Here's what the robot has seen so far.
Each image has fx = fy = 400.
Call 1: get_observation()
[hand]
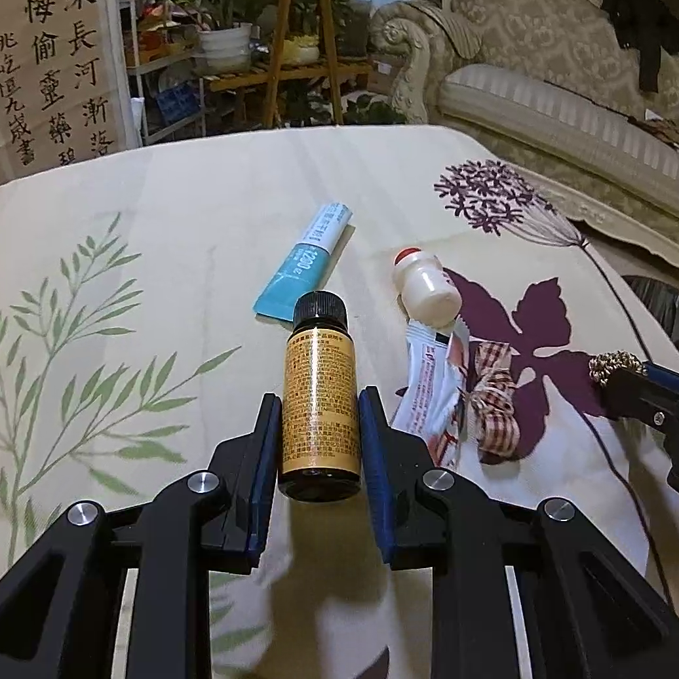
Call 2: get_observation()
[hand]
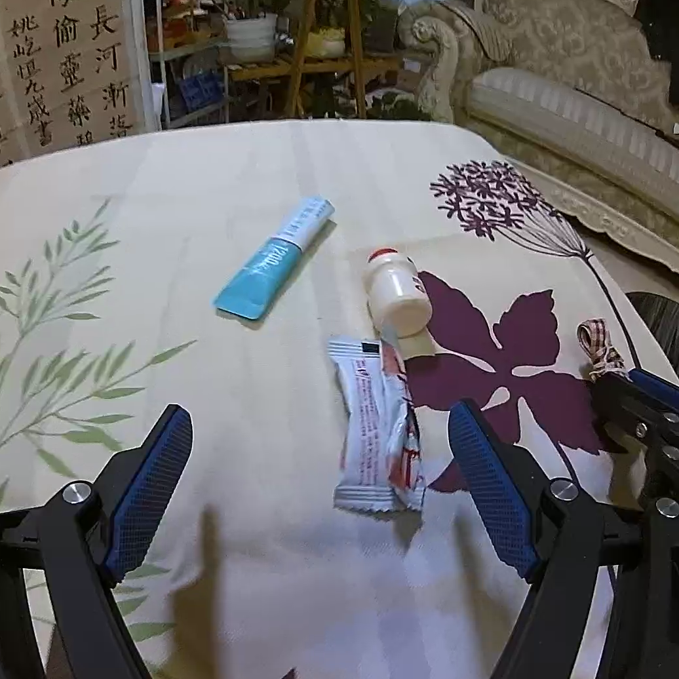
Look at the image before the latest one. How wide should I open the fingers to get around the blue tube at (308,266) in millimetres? 24 mm
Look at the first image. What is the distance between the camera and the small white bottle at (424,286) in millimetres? 177 mm
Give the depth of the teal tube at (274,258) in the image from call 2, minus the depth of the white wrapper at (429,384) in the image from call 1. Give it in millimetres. 49 mm
